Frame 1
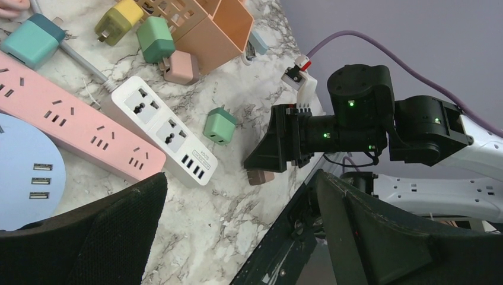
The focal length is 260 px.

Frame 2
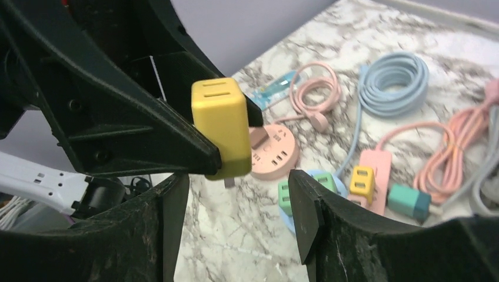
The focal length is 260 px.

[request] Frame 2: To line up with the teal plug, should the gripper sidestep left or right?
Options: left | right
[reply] right
